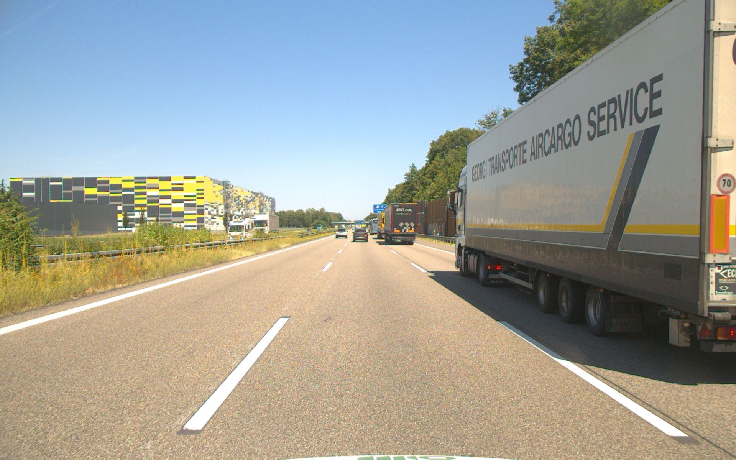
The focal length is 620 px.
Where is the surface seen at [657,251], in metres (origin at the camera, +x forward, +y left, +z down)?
(7.16, -3.28, 0.27)

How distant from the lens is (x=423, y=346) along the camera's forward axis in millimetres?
8072

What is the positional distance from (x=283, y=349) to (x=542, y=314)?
17.3 feet

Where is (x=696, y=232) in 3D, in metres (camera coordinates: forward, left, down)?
(6.33, -3.30, 0.06)

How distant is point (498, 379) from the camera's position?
6235mm

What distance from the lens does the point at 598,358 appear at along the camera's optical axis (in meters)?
7.41

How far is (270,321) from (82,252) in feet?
27.8

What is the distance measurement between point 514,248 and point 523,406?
8456mm

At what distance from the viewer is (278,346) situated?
784 centimetres

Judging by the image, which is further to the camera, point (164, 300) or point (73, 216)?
point (73, 216)

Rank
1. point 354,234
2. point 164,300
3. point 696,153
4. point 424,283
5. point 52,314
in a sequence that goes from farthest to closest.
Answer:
point 354,234, point 424,283, point 164,300, point 52,314, point 696,153

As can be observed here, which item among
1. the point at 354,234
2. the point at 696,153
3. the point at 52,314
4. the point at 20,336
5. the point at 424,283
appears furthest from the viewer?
the point at 354,234

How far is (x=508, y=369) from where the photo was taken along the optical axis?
672 centimetres

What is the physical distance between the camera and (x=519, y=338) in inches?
343

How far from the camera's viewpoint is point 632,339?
816 centimetres

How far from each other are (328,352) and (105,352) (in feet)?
9.02

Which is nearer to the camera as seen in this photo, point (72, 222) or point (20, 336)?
point (20, 336)

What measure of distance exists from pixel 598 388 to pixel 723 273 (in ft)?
5.20

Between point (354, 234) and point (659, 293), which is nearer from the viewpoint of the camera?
point (659, 293)

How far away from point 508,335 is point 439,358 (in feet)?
6.41

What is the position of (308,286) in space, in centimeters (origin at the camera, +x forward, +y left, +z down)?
(1603, 171, 149)

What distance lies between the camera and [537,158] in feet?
39.6

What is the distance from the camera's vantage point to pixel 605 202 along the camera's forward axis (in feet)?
28.7
